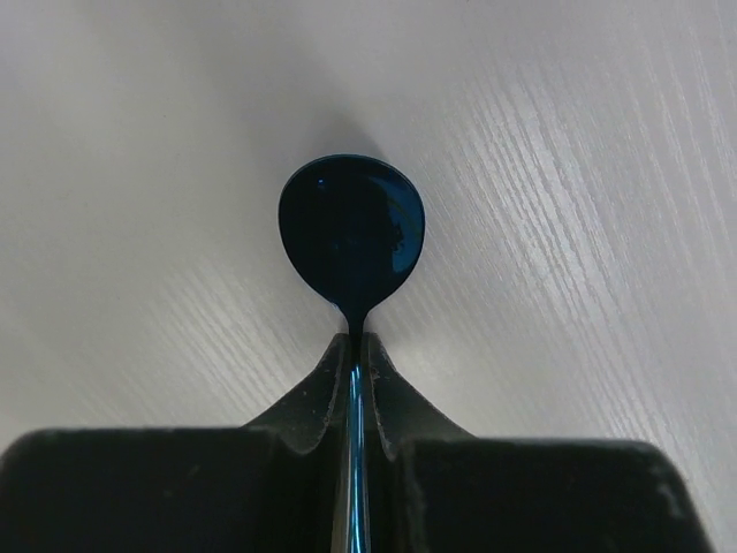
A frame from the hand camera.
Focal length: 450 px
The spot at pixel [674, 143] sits 5 in from the camera.
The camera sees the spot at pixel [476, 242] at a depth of 5 in.
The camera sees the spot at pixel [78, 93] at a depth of 5 in.
